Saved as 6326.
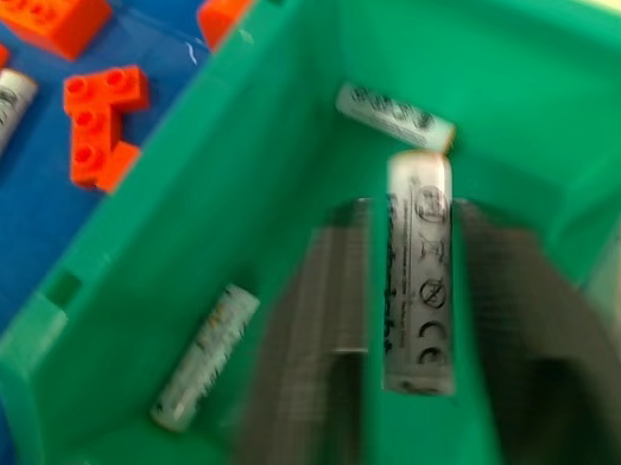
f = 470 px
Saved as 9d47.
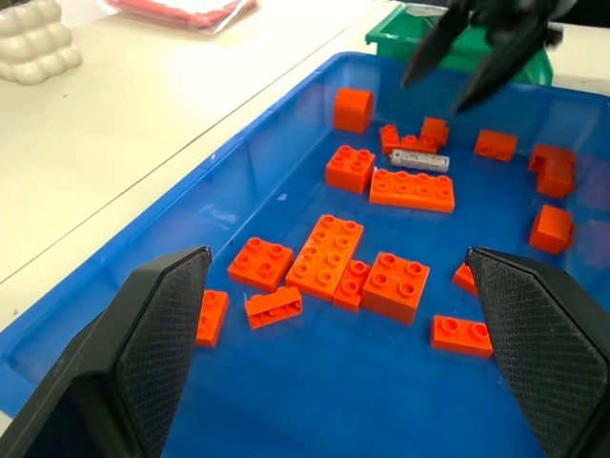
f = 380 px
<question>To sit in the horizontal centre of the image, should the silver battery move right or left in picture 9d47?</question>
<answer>left</answer>
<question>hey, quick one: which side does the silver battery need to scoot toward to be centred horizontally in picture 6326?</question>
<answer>right</answer>
